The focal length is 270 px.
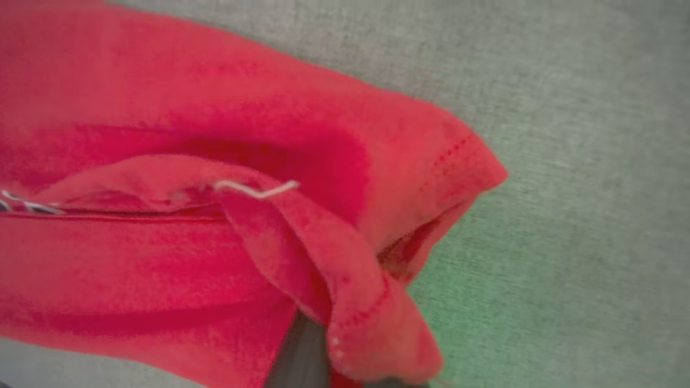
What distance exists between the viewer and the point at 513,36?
0.085 metres

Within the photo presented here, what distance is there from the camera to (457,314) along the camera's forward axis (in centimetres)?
9.7

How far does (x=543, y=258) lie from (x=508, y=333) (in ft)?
0.101

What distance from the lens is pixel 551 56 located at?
8.5 cm

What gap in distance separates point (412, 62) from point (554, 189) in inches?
2.55

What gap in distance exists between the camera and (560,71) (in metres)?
0.085

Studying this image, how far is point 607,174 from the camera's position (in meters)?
0.087

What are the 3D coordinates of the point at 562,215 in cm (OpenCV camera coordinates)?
(7.5, 0.8, 8.9)

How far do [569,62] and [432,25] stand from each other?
47mm

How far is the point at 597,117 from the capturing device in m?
0.086

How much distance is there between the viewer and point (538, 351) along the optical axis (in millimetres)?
95

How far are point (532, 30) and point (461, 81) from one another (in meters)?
0.029

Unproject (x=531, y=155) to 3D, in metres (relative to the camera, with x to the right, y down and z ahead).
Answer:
(0.063, -0.013, 0.088)

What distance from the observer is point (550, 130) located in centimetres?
8.7
